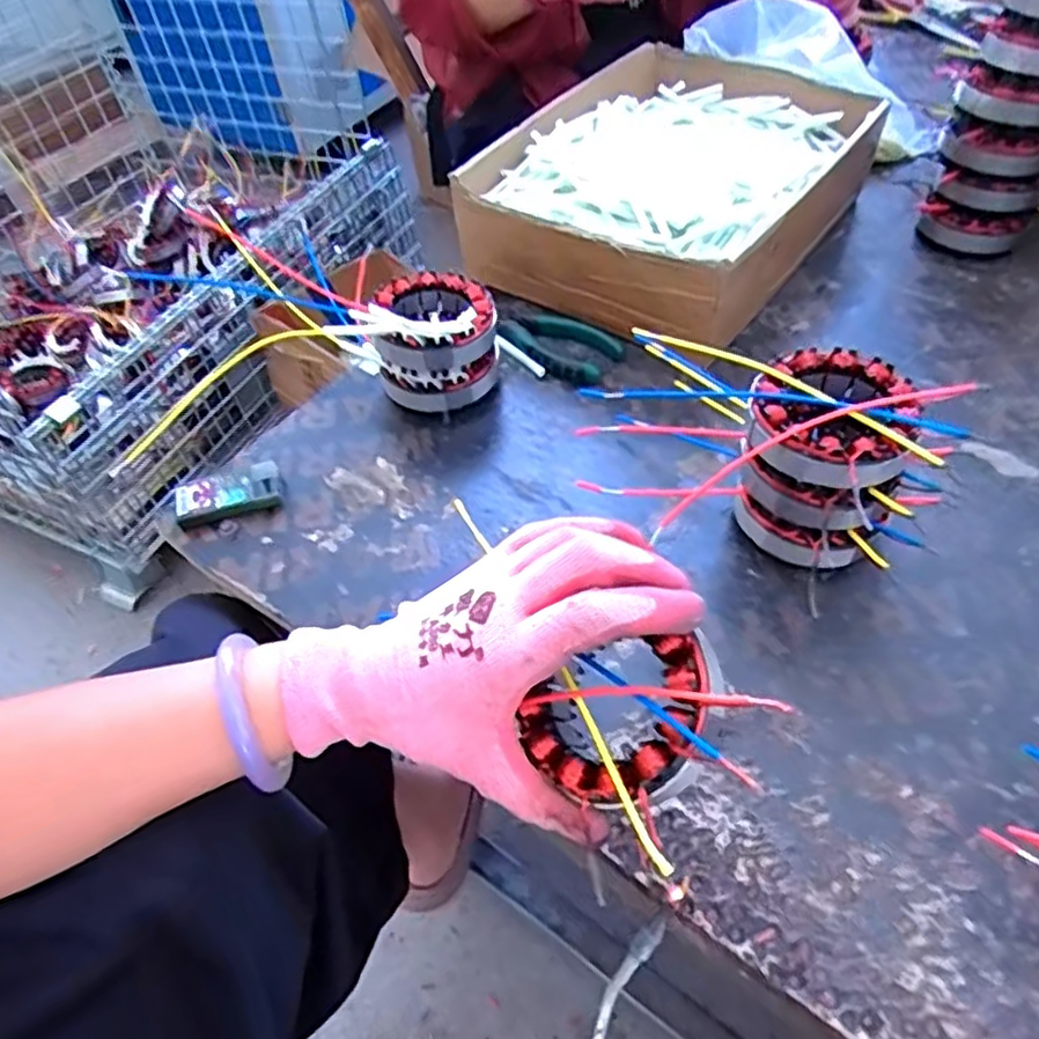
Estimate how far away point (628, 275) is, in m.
0.60
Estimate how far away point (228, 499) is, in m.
0.49
